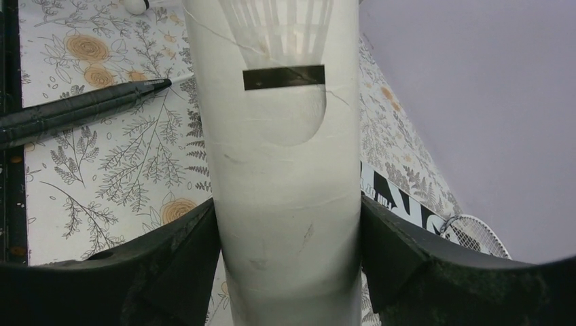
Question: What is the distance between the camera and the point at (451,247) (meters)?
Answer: 0.081 m

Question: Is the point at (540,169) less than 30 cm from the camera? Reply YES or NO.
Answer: NO

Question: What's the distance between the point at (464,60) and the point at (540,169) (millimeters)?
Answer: 265 mm

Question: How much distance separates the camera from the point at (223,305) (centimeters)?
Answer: 26.6 cm

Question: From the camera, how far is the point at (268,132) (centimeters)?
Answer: 9.6 cm

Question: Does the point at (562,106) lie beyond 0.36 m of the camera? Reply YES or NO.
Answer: YES

